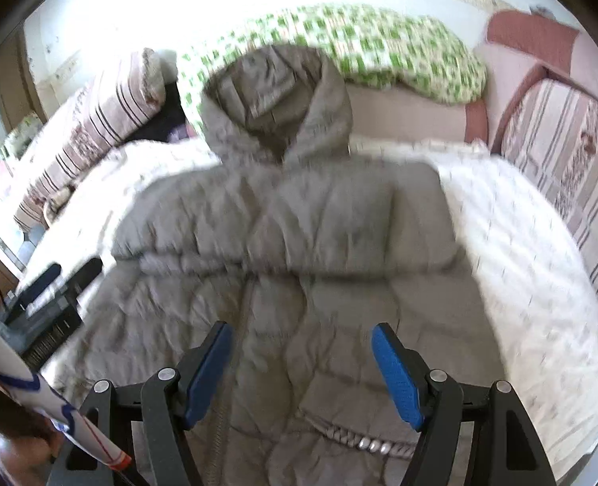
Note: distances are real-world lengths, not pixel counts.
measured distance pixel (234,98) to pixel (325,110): 17.4 centimetres
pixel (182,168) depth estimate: 51.7 centimetres
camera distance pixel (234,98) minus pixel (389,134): -12.2 centimetres
